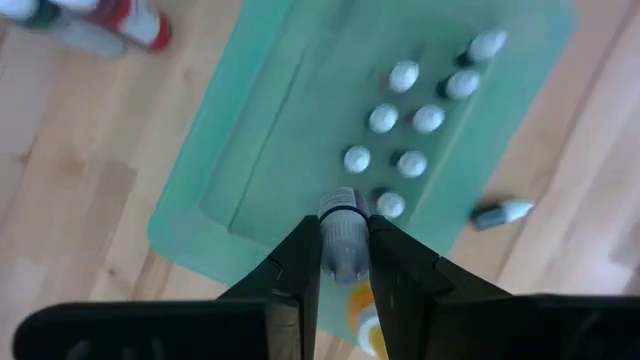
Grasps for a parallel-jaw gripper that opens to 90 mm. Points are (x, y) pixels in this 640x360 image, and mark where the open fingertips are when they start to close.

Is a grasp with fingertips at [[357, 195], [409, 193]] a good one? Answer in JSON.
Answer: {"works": true}

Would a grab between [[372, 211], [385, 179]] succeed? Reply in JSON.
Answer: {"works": true}

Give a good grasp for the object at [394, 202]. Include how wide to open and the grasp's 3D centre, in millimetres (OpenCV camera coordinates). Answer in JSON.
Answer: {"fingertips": [[377, 217], [390, 176]], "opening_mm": 35, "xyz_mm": [53, 15, 261]}

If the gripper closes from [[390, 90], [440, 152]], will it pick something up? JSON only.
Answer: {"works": false, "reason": "blocked"}

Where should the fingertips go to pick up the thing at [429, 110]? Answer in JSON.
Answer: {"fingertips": [[414, 96], [420, 145]]}

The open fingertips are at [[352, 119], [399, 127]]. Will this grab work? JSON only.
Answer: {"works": true}

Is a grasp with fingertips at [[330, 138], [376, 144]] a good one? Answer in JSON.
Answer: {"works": false, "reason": "slips"}

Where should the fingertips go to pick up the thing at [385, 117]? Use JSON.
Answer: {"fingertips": [[355, 103], [397, 138]]}

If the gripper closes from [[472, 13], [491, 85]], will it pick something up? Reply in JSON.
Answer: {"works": true}

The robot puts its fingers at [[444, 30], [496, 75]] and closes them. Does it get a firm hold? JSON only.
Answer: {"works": true}

